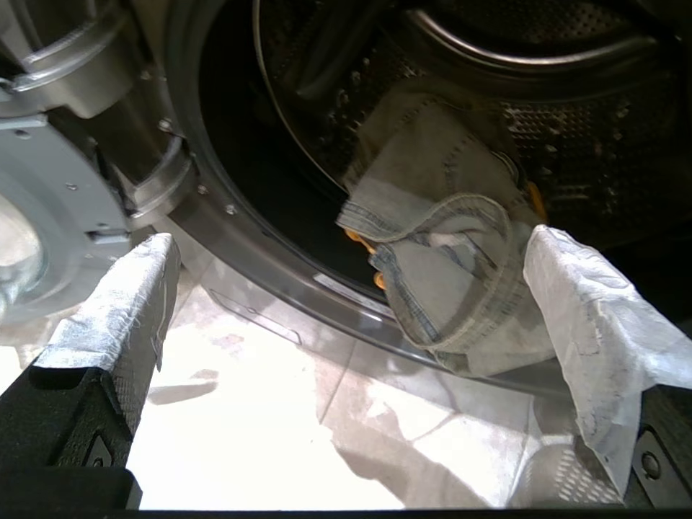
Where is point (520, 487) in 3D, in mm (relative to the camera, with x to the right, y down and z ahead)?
(299, 395, 816)

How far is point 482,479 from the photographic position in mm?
817

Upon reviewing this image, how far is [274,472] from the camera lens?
80.1 cm

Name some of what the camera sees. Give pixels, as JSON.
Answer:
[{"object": "yellow garment", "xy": [357, 238]}]

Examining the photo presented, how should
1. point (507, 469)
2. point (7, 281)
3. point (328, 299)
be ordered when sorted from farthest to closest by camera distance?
point (507, 469), point (328, 299), point (7, 281)

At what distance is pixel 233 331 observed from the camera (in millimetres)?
892

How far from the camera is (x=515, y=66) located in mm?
762

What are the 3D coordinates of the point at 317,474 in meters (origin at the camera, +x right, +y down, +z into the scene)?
(-0.051, 0.375, 0.803)

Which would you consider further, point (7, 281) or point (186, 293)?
point (186, 293)

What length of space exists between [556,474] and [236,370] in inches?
23.60

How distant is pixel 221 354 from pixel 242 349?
1.61 inches

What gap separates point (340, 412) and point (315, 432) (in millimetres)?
57

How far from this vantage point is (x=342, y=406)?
33.46 inches

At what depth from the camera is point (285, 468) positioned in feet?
2.639

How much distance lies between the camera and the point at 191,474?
79.2 centimetres

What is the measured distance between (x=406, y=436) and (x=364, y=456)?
8.3 cm

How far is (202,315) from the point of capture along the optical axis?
900 mm

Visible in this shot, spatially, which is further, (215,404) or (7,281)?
(215,404)
